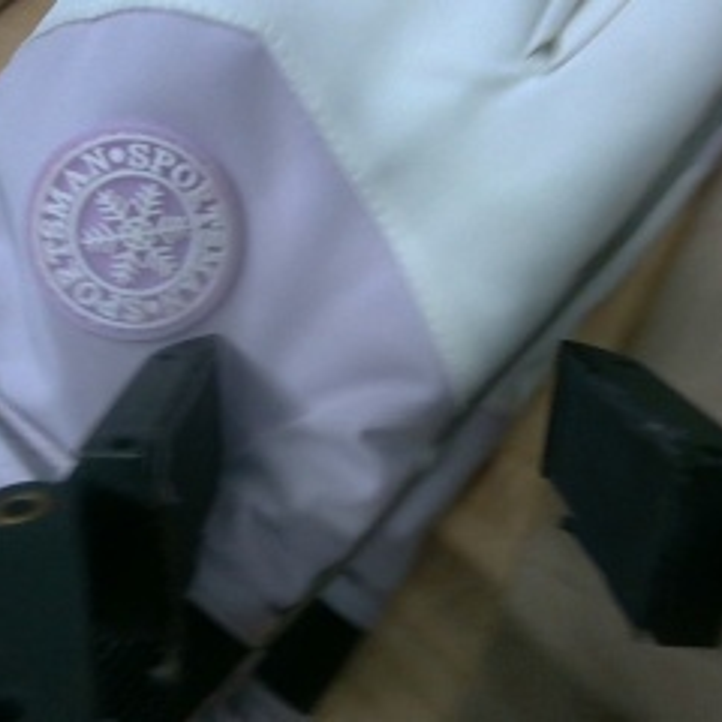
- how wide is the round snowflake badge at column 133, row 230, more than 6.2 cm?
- no
